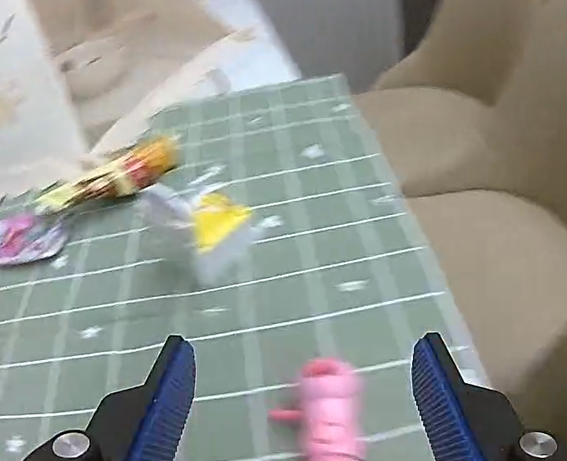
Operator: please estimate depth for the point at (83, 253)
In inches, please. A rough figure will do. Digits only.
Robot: 17
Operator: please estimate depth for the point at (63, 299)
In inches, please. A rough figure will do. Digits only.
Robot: 16
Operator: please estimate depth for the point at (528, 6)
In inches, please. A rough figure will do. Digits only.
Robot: 36
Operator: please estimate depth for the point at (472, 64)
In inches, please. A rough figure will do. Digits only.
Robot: 46
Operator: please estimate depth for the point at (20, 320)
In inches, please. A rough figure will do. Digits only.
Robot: 15
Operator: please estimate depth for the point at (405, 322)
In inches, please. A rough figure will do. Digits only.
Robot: 13
